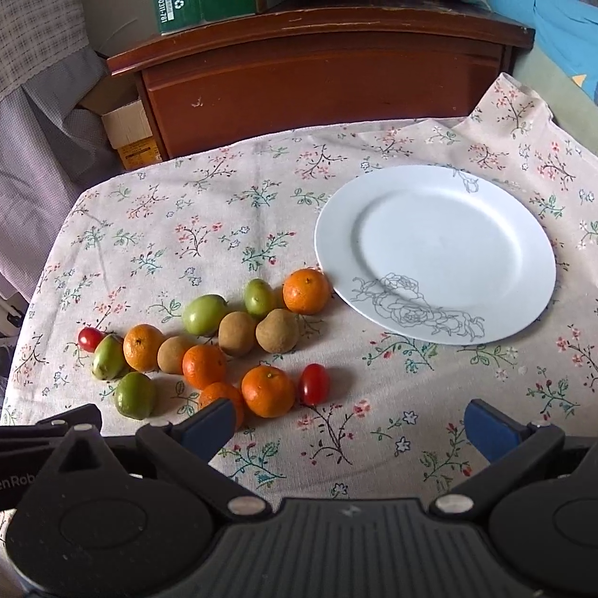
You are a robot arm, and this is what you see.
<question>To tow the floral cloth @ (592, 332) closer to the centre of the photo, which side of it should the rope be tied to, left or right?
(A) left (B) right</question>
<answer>(A) left</answer>
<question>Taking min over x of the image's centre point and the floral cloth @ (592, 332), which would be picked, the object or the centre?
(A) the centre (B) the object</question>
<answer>(A) the centre</answer>
